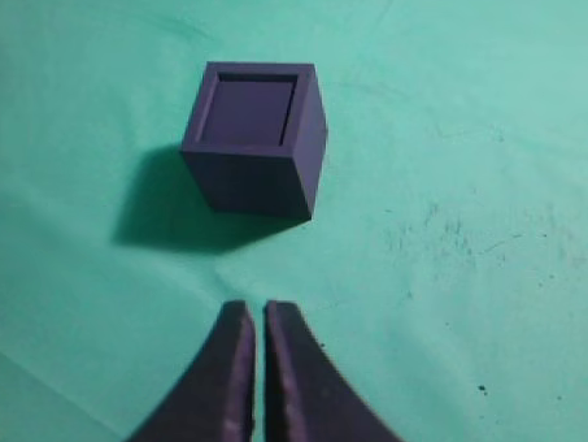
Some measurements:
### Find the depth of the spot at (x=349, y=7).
22.9 in

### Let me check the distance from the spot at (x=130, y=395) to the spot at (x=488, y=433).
9.0 in

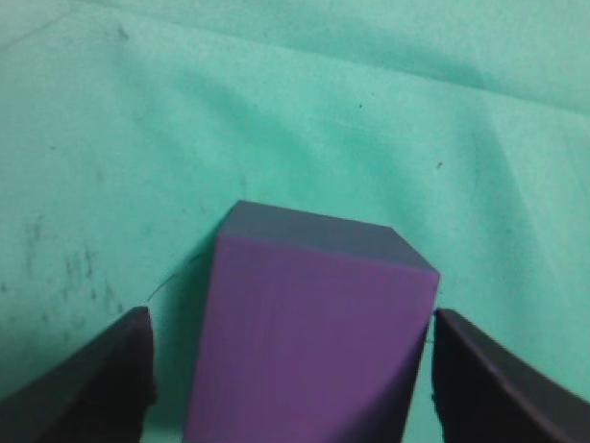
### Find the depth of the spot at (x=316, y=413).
4.7 in

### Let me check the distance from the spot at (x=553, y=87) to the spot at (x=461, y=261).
2.7 in

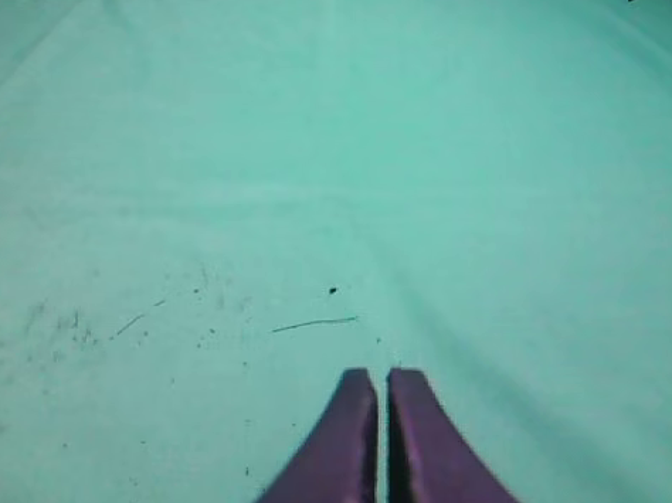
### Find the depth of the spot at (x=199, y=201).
15.9 in

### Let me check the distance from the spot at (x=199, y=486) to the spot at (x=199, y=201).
7.2 in

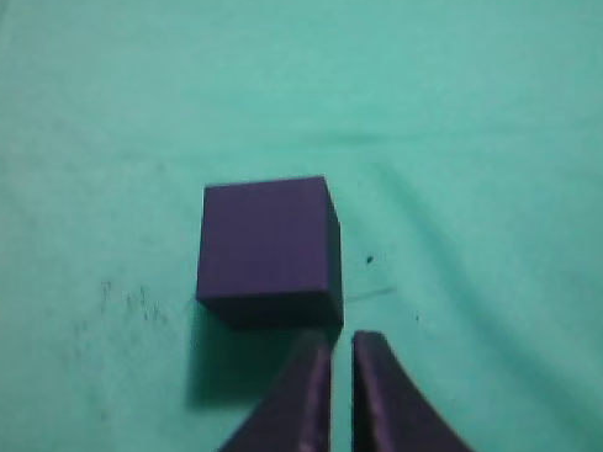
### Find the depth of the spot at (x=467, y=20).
13.9 in

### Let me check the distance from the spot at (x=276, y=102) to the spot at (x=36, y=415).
8.0 in

